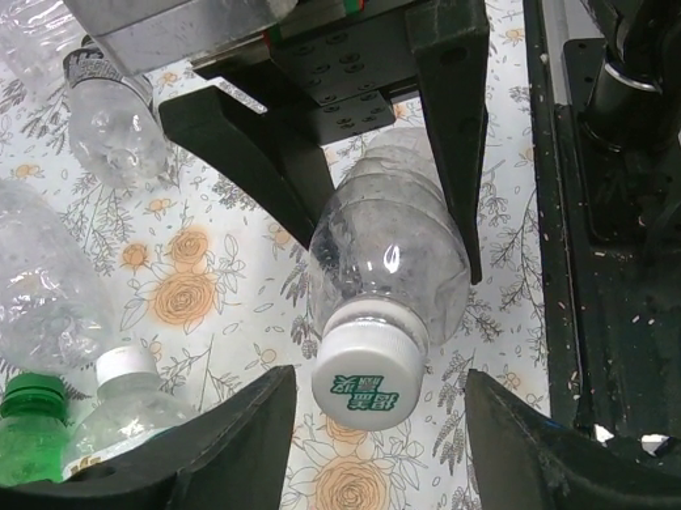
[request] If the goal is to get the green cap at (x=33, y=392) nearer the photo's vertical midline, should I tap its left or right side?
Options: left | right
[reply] left
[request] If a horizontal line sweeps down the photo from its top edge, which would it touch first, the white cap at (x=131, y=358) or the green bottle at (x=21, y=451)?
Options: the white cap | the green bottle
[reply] the white cap
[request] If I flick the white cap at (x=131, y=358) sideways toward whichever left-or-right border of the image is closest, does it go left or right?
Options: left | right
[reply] left
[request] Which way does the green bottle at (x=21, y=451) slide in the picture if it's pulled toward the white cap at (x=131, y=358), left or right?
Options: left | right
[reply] right
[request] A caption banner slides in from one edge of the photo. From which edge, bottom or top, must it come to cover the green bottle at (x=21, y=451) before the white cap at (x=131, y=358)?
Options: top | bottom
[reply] bottom
